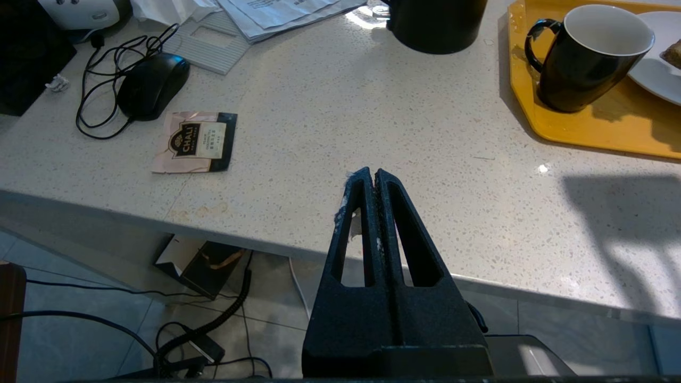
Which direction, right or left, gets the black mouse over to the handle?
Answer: Right
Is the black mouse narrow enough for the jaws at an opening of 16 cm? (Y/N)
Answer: Y
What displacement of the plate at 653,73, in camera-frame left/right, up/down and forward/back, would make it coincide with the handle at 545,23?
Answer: 17.5 cm left; 4.3 cm up; 4.8 cm back
